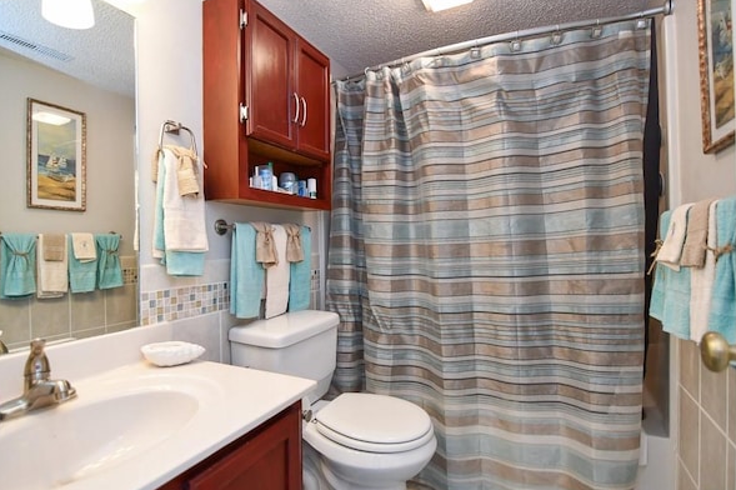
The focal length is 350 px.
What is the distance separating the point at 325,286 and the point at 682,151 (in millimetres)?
1597

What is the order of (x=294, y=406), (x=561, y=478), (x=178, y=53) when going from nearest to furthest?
(x=294, y=406), (x=178, y=53), (x=561, y=478)

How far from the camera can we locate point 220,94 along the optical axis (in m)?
1.24

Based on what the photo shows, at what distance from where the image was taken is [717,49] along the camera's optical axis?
86cm

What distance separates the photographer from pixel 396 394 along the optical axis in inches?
66.9

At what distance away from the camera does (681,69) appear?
122cm

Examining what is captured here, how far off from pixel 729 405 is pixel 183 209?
63.5 inches

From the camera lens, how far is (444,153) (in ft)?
5.11

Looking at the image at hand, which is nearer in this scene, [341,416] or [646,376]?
[341,416]

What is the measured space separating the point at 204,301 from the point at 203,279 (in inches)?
3.3

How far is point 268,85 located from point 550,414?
1.71 meters

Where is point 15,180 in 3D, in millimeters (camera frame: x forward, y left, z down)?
(808, 844, -154)

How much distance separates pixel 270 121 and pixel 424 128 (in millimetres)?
686

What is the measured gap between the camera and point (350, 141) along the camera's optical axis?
1.85 m

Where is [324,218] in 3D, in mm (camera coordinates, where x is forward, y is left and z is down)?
(1974, 253, -153)

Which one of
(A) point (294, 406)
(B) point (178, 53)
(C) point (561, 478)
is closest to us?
(A) point (294, 406)

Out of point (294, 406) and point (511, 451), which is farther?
point (511, 451)

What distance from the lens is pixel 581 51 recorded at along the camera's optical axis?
1388mm

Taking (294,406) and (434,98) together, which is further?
(434,98)

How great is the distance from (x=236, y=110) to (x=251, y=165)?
0.32m

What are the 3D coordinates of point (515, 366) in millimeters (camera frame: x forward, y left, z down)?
(1461, -610, 506)

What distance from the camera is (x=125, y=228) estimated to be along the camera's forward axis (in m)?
1.03

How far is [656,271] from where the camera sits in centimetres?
109
